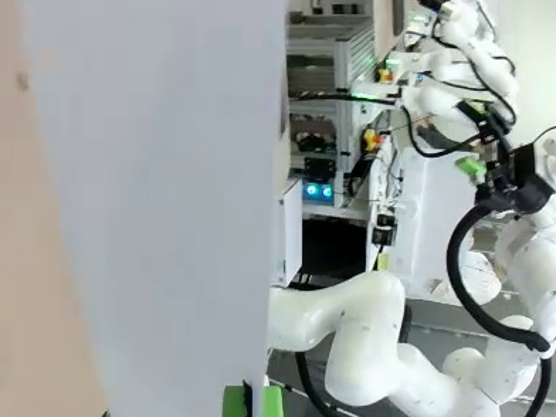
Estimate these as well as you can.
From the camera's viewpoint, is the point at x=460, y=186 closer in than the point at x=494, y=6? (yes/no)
Yes.
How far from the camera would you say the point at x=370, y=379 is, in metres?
0.81 metres.
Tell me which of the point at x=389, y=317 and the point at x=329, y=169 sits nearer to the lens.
The point at x=389, y=317.
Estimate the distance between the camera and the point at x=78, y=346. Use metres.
0.46 metres.
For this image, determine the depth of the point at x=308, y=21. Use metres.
2.78 metres.
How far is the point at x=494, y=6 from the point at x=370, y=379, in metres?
4.97 metres.
